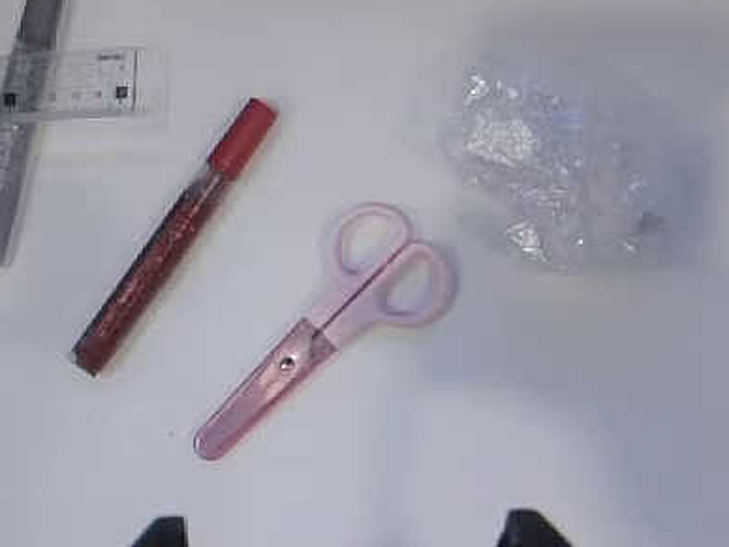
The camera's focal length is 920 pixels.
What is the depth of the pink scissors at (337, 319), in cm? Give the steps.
Physical size ≈ 12.1 cm
Edge pixels: (201, 456), (418, 238)
Size in the image = √((418 - 201)² + (456 - 238)²) = 308 px
Distance = focal length · physical size / size in the image = 920 · 12.1 / 308 = 36.1 cm
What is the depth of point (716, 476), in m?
0.33
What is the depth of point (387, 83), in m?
0.37
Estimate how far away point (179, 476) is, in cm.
37.1
